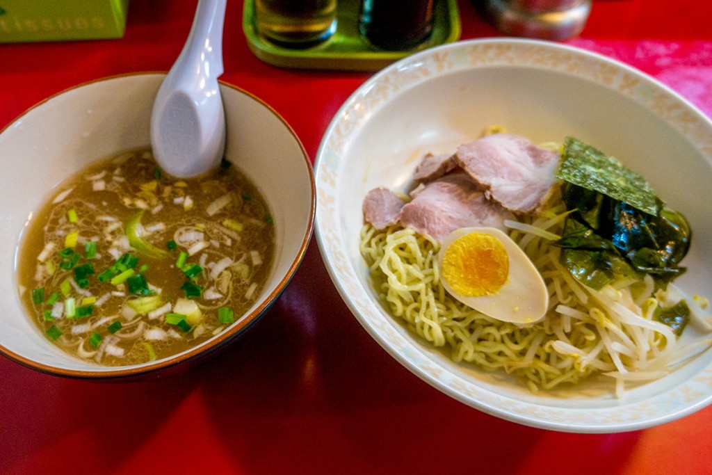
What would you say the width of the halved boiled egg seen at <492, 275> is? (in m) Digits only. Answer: 0.03
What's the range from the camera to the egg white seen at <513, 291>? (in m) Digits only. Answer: 0.26
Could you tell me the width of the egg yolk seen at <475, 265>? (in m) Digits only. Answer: 0.03
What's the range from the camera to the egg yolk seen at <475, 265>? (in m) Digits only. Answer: 0.27
